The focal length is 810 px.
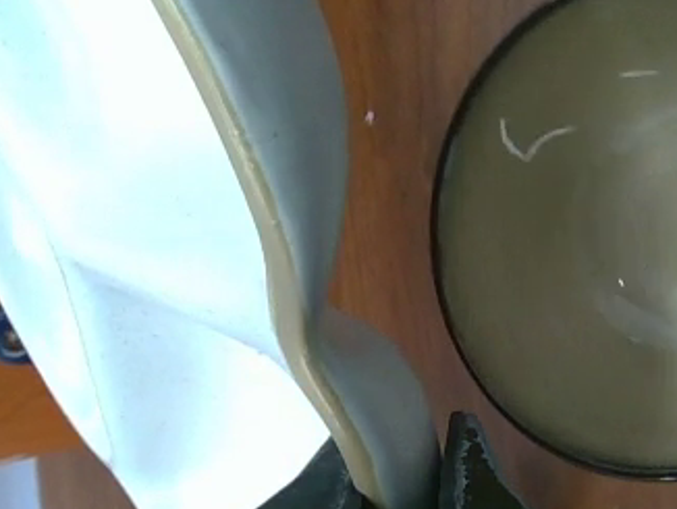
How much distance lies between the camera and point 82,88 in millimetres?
178

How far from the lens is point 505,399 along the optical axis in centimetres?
22.5

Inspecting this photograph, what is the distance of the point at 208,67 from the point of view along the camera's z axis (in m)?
0.10

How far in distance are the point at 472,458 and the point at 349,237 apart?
264mm

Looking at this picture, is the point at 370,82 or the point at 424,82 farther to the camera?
the point at 370,82

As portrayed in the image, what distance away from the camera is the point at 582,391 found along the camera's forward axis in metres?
0.22

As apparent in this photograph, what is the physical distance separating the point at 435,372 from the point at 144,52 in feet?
0.66

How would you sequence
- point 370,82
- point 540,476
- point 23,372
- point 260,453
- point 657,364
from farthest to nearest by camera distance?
1. point 23,372
2. point 370,82
3. point 540,476
4. point 657,364
5. point 260,453

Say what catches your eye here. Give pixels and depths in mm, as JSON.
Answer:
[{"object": "bronze bowl", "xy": [669, 215], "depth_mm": 244}]

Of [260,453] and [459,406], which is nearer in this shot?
[260,453]

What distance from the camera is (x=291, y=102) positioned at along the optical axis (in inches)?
4.15

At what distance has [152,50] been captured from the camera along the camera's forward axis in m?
0.17

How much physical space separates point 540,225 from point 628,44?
6.1 centimetres

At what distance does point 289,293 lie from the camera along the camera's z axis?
0.10 meters

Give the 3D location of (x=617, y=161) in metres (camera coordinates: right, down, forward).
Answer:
(0.088, -0.030, 0.247)

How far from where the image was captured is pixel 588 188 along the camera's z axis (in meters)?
0.25

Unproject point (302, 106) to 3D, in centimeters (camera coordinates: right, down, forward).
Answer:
(-0.4, -1.9, 10.7)
